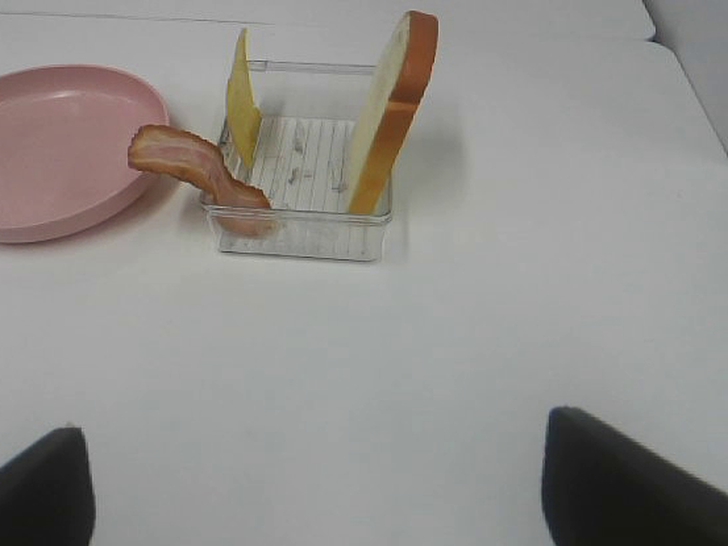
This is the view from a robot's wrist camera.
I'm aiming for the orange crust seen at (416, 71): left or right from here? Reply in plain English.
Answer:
Relative to the gripper, the orange crust seen at (416, 71) is on the right.
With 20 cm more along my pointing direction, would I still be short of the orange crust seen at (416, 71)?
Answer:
yes
